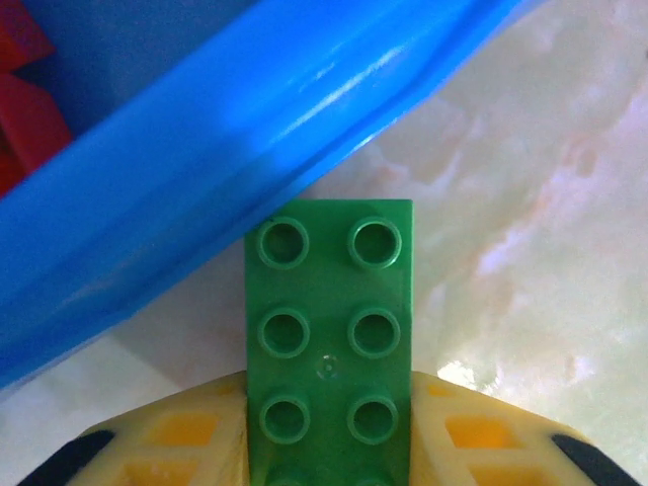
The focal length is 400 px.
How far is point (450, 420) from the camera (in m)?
0.069
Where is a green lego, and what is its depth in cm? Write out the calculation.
Location: (329, 262)
Edge pixels: (247, 343), (410, 343)
Size in pixels = 410 - 247 = 163 px
True size ≈ 3.0 cm
Depth = focal length × true size / size in pixels = 400 × 3.0 / 163 = 7.4 cm
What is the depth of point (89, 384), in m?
0.098
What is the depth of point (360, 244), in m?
0.073
